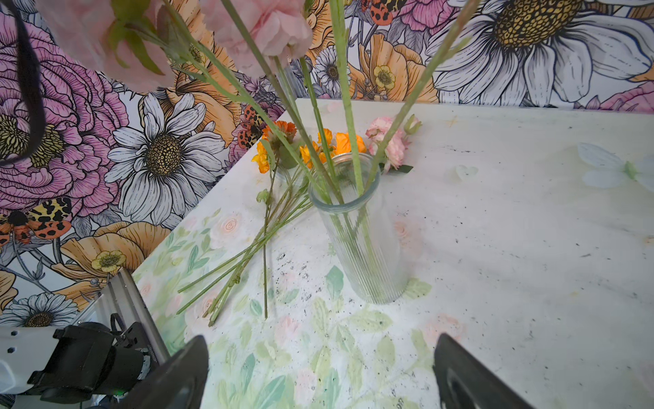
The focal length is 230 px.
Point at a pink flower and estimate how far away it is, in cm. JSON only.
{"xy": [273, 19], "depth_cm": 14.7}
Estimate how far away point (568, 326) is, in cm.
24.8
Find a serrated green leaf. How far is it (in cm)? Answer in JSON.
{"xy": [335, 276], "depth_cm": 37.9}
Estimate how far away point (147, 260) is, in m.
0.60
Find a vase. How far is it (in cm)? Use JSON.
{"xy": [362, 233], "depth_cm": 21.8}
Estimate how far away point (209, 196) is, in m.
0.66
